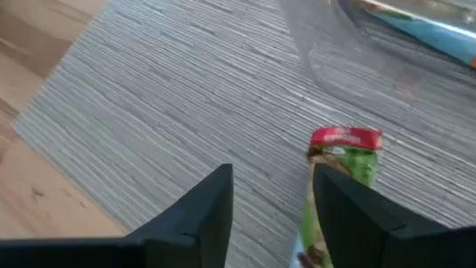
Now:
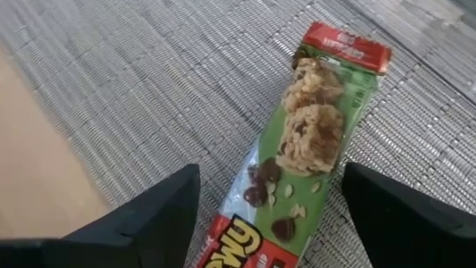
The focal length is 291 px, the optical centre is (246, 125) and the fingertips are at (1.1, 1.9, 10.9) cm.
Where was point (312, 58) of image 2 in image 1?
[320, 155]
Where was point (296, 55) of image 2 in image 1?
[307, 154]
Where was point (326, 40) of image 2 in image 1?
[327, 137]
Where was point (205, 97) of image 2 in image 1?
[246, 201]
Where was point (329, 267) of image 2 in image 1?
out of view
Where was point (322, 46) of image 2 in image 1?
[326, 141]
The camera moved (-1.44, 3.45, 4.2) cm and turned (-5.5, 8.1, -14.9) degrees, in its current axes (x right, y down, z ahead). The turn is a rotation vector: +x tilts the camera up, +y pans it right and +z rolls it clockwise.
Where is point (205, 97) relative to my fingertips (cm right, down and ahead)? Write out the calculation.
Same point in image 1: (246, 201)
Lens distortion: small
Without the rotation = (246, 201) rotated by (5.5, -8.1, 14.9) degrees = (189, 165)
Disparity in y = 165 - 97 = 68 px
Pixels from centre = 165 - 125 = 40 px
Depth = (focal length * move down - pixels from centre * move ahead) / disparity = (291 * 3.45 - 40 * 4.2) / 68 = (1003.95 - 168) / 68 = 835.95 / 68 = 12.3 cm
Right of the camera = (x - centre x) * depth / focal length = (205 - 246) * 12.3 / 291 = -1.7 cm
Down from the camera = (y - centre y) * depth / focal length = (97 - 125) * 12.3 / 291 = -1.2 cm
Offset = (right, down, depth) - fingertips = (-1.7, -1.2, 12.3) - (1.1, 1.9, 10.9) = (-2.8, -3.1, 1.4) cm
Between the fingers? no
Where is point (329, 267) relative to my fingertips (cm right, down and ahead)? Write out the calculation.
Same point in image 1: out of view, so can't triangulate
Depth by eye: about 10.3 cm
Right of the camera = (x - centre x) * depth / focal length = (329 - 246) * 10.3 / 291 = 2.9 cm
Down from the camera = (y - centre y) * depth / focal length = (267 - 125) * 10.3 / 291 = 5.0 cm
Offset = (right, down, depth) - fingertips = (2.9, 5.0, 10.3) - (1.1, 1.9, 10.9) = (1.8, 3.1, -0.6) cm
Between the fingers? no
